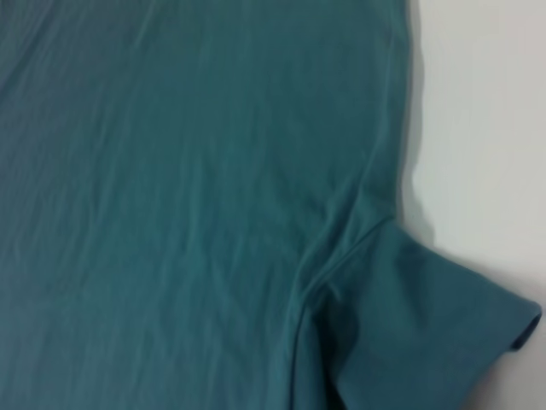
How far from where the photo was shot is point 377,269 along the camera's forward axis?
24.1 centimetres

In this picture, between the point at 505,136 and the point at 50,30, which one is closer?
the point at 505,136

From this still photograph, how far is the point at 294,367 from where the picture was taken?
0.244 m

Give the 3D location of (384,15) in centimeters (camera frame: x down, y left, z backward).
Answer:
(-11.3, -6.2, -30.8)

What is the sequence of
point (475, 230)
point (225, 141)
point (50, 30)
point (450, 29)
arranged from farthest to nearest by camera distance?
point (50, 30) → point (225, 141) → point (450, 29) → point (475, 230)

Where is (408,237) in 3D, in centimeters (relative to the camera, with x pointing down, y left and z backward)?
(1.4, -6.0, -24.0)

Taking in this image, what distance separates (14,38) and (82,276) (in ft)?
1.346

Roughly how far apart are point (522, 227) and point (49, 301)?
0.324 metres

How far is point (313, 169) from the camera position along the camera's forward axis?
0.954 feet

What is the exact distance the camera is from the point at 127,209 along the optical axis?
375 mm

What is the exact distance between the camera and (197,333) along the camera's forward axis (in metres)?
0.292

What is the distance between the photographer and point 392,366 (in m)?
0.225

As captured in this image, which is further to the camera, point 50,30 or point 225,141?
point 50,30

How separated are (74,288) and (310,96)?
21.6 centimetres

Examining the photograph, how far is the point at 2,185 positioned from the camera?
50.2 cm

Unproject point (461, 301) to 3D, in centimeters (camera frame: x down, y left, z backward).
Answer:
(4.0, -7.7, -21.8)

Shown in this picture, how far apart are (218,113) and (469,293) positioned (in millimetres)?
213

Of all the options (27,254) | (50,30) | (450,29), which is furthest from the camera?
(50,30)

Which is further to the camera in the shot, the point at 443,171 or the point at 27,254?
the point at 27,254

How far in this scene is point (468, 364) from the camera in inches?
8.17

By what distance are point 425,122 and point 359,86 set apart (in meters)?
0.049

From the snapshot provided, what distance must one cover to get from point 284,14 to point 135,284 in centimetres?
20.9

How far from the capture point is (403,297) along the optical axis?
0.231m
